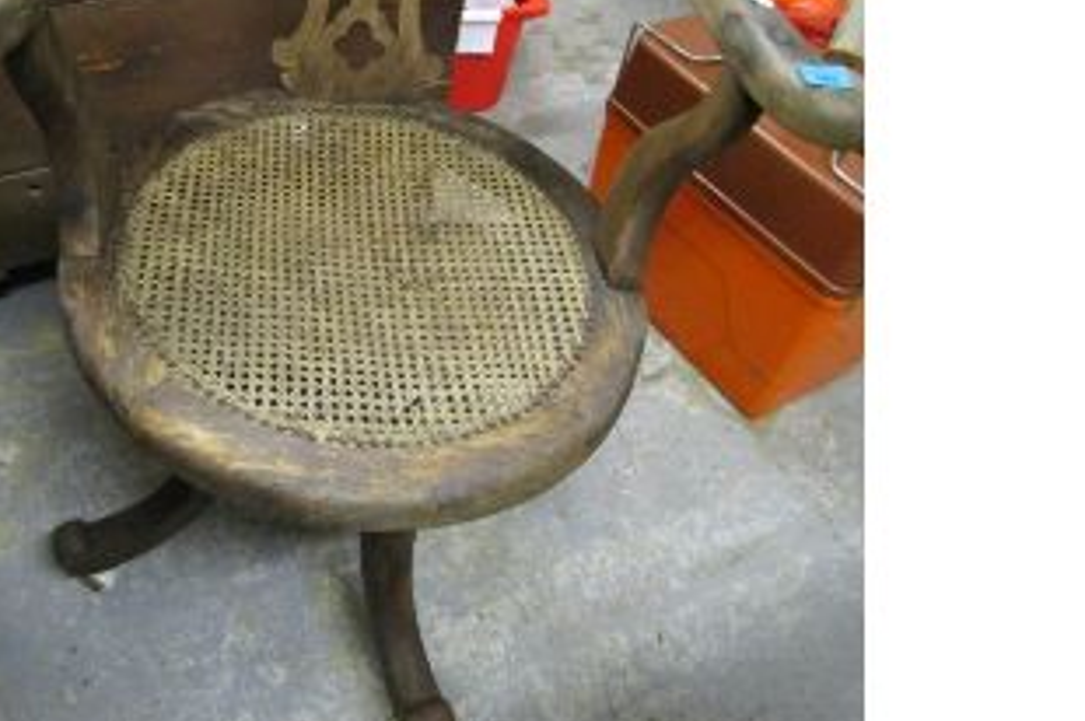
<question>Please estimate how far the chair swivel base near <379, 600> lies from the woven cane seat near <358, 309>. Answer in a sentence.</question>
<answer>The estimated distance from the woven cane seat near <358, 309> to the chair swivel base near <379, 600> is 32.1cm.</answer>
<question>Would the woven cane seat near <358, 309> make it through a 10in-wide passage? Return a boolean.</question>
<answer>false</answer>
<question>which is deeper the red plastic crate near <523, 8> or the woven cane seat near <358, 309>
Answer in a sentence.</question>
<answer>Looking at the red plastic crate near <523, 8> and the woven cane seat near <358, 309>, the one further back is the red plastic crate.</answer>
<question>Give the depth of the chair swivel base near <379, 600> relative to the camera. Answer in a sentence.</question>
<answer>The chair swivel base near <379, 600> appears at a camera distance of 115.0cm.</answer>
